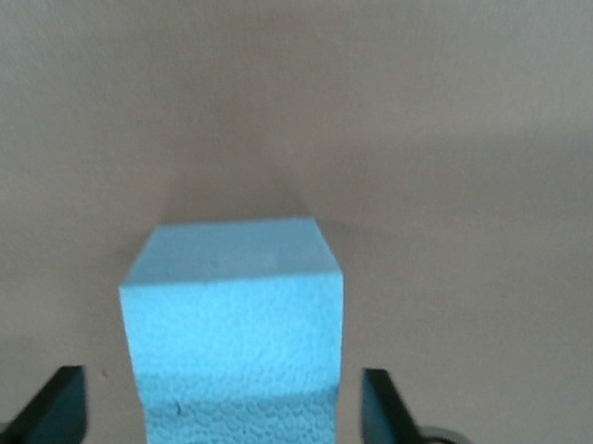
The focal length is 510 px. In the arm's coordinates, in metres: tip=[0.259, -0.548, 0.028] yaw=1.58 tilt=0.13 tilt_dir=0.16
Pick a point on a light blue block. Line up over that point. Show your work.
Light blue block: at (231, 304)
Where the gripper would land: (223, 400)
Offset right in the picture ~ 0.005 m
Offset up in the picture ~ 0.043 m
Picture right, in the arm's axes = (cos(yaw), sin(yaw)) = (cos(1.58), sin(1.58)) = (-0.009, 1.000)
Picture up, in the arm's axes = (-sin(yaw), cos(yaw)) = (-1.000, -0.009)
Move = offset right * picture right + offset up * picture up = 0.005 * (-0.009, 1.000) + 0.043 * (-1.000, -0.009) = (-0.043, 0.005) m
New position = tip + move = (0.259, -0.548) + (-0.043, 0.005) = (0.216, -0.543) m
Length of the move = sqrt((-0.043)**2 + 0.005**2) = 0.043 m
Lined up before moving (within 0.02 m)? 0.043 >= 0.02, so no
